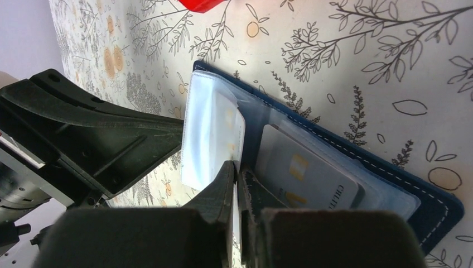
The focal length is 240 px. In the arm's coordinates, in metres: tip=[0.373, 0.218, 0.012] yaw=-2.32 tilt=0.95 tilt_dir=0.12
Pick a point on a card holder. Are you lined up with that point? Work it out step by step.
Card holder: at (437, 215)
Going straight down, the gripper lands at: (249, 161)
Gap right in the picture ~ 0.095 m
Gap up in the picture ~ 0.011 m (as if seen from straight overhead; perspective puts the point's pixel below the landing spot)
Picture right, in the arm's axes = (cos(yaw), sin(yaw)) = (cos(-2.32), sin(-2.32)) = (-0.681, -0.732)
Picture up, in the arm's axes = (-sin(yaw), cos(yaw)) = (0.732, -0.681)
Move = gap right * picture right + gap up * picture up = 0.095 * (-0.681, -0.732) + 0.011 * (0.732, -0.681) = (-0.057, -0.077) m
New position = tip + move = (0.373, 0.218) + (-0.057, -0.077) = (0.316, 0.141) m
Distance to move = sqrt((-0.057)**2 + (-0.077)**2) = 0.096 m
Lined up (within 0.02 m)? 0.096 >= 0.02, so no
